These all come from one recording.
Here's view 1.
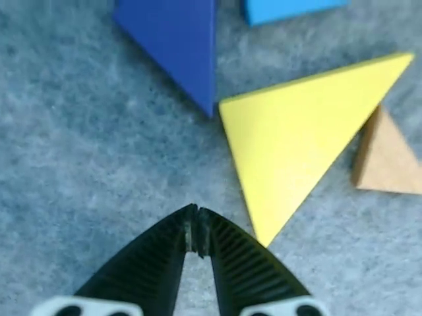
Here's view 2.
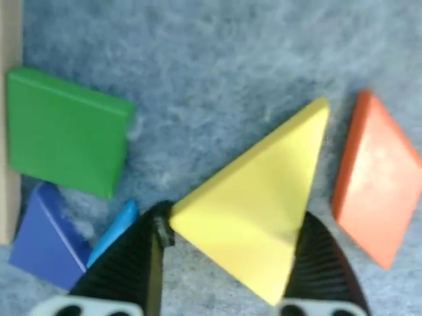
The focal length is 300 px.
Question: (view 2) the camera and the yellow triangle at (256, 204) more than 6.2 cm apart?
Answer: Yes.

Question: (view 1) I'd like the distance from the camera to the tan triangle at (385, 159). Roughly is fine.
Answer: ~11 cm.

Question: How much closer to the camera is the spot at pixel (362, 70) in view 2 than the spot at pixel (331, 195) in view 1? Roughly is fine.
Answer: 4 cm.

